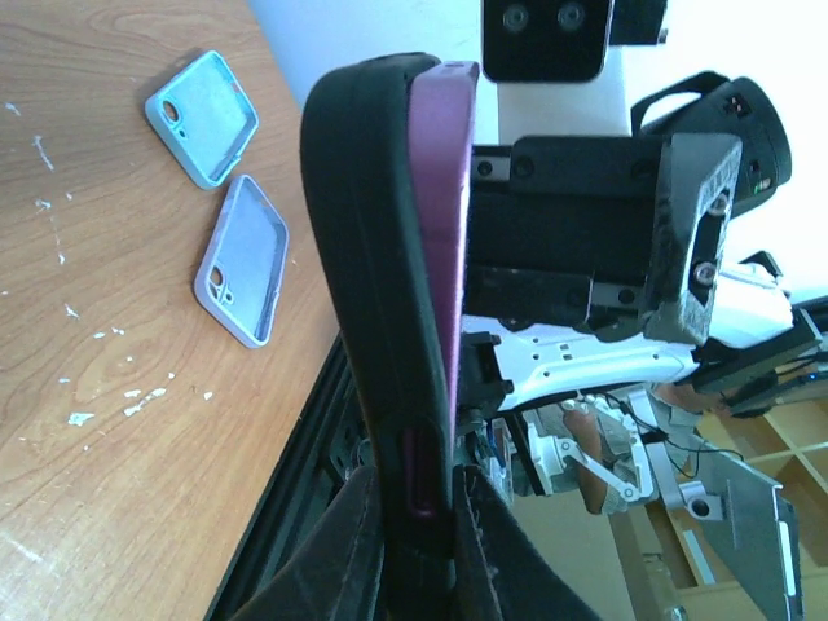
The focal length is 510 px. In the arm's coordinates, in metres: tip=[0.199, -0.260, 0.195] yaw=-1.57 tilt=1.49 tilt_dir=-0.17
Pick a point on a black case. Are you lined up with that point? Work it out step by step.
Black case: at (362, 258)
Where the gripper would land if it went straight down: left of the picture
Gap right in the picture ≈ -0.052 m, after correcting for the viewing angle (in raw pixels, the point is right of the landing spot)
Gap up in the picture ≈ -0.006 m
Picture right, in the arm's axes = (cos(yaw), sin(yaw)) = (cos(-1.57), sin(-1.57)) = (0.001, -1.000)
Picture up, in the arm's axes = (-sin(yaw), cos(yaw)) = (1.000, 0.001)
Move = gap right × picture right + gap up × picture up = -0.052 × (0.001, -1.000) + (-0.006) × (1.000, 0.001) = (-0.006, 0.052) m
Goal = tip + move = (0.199, -0.260) + (-0.006, 0.052) = (0.193, -0.208) m
Length of the move = √((-0.006)² + 0.052²) = 0.052 m
Lined up (within 0.02 m)? 0.052 ≥ 0.02, so no
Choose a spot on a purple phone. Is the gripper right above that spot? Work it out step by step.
Purple phone: at (444, 220)
Where the gripper would land if it went straight down: left of the picture
Gap right in the picture ≈ -0.048 m, after correcting for the viewing angle (in raw pixels, the point is right of the landing spot)
Gap up in the picture ≈ 0.002 m
Picture right, in the arm's axes = (cos(yaw), sin(yaw)) = (cos(-1.57), sin(-1.57)) = (0.001, -1.000)
Picture up, in the arm's axes = (-sin(yaw), cos(yaw)) = (1.000, 0.001)
Move = gap right × picture right + gap up × picture up = -0.048 × (0.001, -1.000) + 0.002 × (1.000, 0.001) = (0.002, 0.048) m
Goal = tip + move = (0.199, -0.260) + (0.002, 0.048) = (0.201, -0.212) m
Length of the move = √(0.002² + 0.048²) = 0.048 m
Lined up (within 0.02 m)? 0.048 ≥ 0.02, so no
